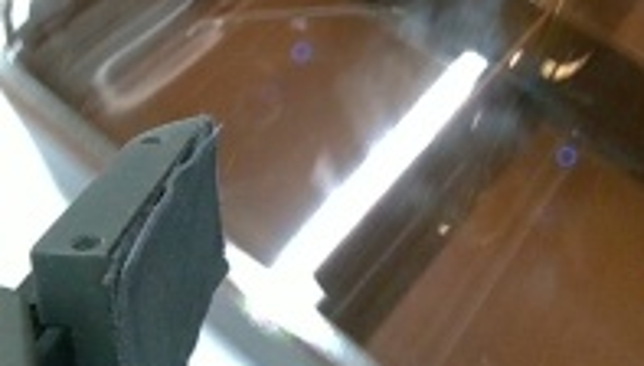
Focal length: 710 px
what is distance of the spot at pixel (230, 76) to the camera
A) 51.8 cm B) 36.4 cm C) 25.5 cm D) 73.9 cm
C) 25.5 cm
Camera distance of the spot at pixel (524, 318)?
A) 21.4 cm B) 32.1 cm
A) 21.4 cm
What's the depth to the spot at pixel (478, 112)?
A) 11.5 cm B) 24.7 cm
B) 24.7 cm
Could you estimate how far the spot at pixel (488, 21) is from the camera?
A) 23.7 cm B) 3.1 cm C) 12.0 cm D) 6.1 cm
A) 23.7 cm
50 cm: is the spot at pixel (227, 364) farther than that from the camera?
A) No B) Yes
A) No
